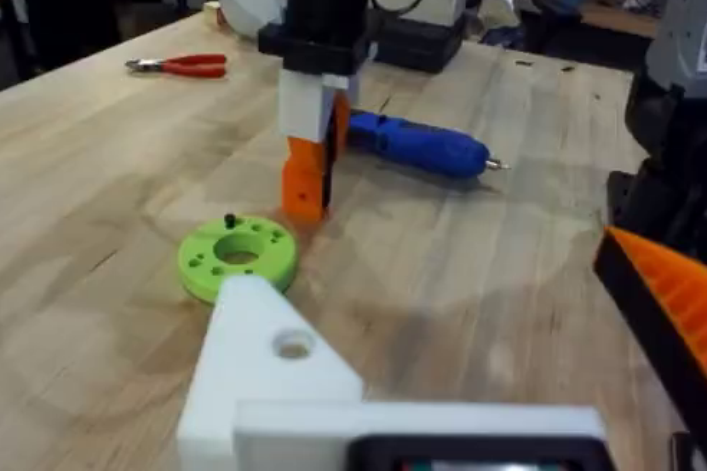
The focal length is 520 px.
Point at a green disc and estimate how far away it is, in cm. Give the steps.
Location: (252, 249)
Endpoints: (178, 266), (296, 247)
Size in the image = sqrt((296 - 178)^2 + (266 - 247)^2) = 120 px
True size: about 8.7 cm
Distance from the camera = focal length * true size / size in the image = 520 * 8.7 / 120 = 37.7 cm
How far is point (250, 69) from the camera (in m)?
0.748
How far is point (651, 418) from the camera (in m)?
0.331
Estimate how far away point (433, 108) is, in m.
0.692
